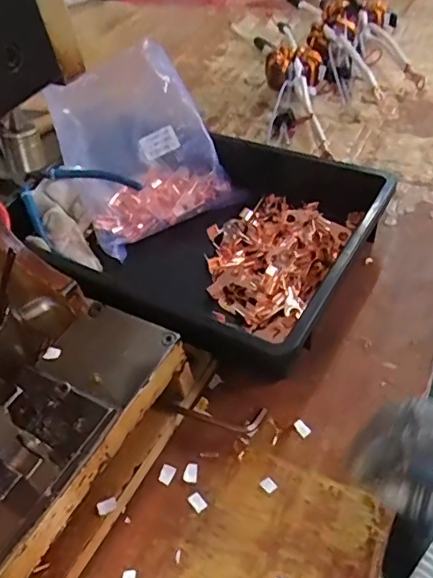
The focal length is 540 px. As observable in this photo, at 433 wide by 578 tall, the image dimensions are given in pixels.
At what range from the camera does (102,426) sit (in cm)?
35.2

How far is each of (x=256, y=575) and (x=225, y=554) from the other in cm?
2.5

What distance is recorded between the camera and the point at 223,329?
0.419m

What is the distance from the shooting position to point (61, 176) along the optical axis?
0.600 meters

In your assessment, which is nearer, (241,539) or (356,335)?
(241,539)

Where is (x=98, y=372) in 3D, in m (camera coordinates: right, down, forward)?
(-0.086, 0.060, 0.390)

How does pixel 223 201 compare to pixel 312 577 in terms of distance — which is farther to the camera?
pixel 223 201

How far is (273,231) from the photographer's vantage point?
0.562 m

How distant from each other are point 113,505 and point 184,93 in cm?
41.8

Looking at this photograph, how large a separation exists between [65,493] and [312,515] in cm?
17.2

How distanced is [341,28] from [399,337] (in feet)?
1.744

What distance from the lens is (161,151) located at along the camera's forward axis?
0.583 meters

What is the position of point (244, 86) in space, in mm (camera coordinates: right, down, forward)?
(43, -315, 829)

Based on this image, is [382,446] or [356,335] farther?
[356,335]

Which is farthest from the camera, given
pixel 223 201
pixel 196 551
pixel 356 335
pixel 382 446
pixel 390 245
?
pixel 223 201

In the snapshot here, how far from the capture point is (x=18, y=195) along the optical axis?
0.581 m

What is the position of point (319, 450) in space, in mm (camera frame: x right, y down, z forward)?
(80, 124, 414)

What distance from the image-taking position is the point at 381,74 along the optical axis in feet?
2.577

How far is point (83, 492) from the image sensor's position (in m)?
0.349

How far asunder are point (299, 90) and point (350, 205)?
0.839 ft

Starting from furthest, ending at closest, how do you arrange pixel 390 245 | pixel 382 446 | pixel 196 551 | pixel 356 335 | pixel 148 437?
pixel 390 245
pixel 356 335
pixel 148 437
pixel 196 551
pixel 382 446

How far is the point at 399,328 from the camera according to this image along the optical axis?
18.74 inches

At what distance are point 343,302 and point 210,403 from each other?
158 mm
